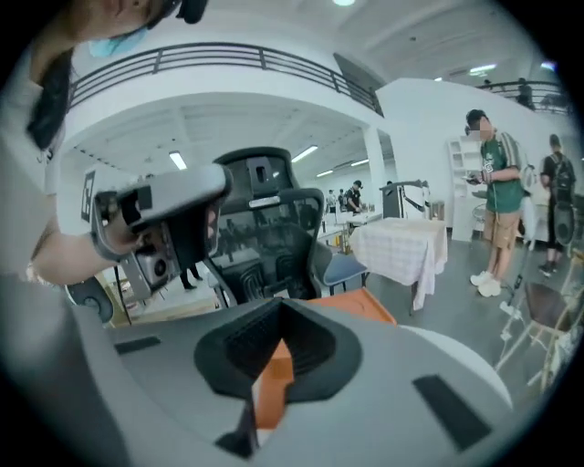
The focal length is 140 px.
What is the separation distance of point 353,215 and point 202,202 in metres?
3.052

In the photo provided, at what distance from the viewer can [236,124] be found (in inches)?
80.86

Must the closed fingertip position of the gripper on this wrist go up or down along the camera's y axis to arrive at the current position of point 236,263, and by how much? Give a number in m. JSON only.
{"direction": "down", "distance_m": 0.055}

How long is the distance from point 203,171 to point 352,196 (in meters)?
3.484

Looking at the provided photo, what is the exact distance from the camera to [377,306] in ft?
0.741

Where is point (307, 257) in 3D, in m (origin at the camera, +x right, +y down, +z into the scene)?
(0.090, 0.107, 0.603)

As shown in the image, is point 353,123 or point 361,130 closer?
point 353,123

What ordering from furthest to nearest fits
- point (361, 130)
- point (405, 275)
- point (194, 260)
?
point (361, 130) → point (405, 275) → point (194, 260)

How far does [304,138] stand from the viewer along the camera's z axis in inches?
116.90

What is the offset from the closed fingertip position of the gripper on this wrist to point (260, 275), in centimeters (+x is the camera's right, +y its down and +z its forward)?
(-9.9, 11.4, 43.1)

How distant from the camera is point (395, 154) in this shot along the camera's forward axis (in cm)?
246.1

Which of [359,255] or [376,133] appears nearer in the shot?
[359,255]

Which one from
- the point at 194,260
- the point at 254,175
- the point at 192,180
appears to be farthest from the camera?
the point at 254,175

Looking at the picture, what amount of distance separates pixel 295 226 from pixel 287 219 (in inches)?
1.88

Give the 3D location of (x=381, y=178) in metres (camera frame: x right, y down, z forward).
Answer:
(1.880, -1.097, 2.303)

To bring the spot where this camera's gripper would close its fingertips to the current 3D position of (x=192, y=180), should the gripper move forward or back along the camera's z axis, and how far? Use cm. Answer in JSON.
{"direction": "back", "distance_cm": 2.6}

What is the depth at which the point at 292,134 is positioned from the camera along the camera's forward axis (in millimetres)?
2726

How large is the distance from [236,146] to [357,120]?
264.5 cm

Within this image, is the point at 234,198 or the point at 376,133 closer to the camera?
the point at 234,198

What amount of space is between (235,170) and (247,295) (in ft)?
1.558

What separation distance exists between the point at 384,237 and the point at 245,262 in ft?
3.065

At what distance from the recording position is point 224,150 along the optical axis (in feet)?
9.362

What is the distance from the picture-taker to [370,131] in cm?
217.0

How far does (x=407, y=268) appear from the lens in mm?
721

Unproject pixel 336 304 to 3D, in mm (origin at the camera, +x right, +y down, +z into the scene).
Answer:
(108, 155, 273)

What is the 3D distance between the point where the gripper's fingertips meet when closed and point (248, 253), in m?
0.402

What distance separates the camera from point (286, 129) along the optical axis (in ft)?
7.956
